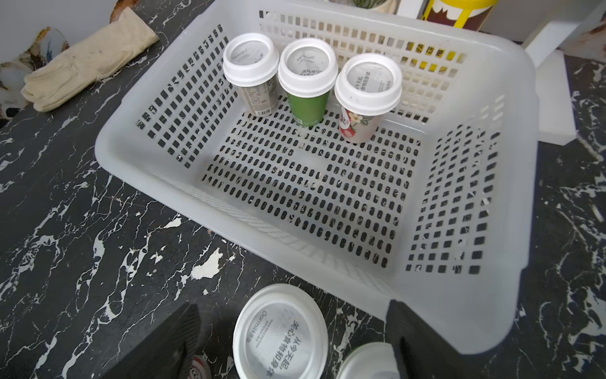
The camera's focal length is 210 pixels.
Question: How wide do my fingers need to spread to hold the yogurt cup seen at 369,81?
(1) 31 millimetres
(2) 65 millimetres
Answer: (2) 65 millimetres

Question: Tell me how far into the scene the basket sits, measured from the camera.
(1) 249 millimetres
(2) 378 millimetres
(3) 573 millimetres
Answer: (1) 249 millimetres

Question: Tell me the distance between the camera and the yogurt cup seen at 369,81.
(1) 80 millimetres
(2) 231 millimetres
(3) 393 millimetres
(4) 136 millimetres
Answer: (2) 231 millimetres

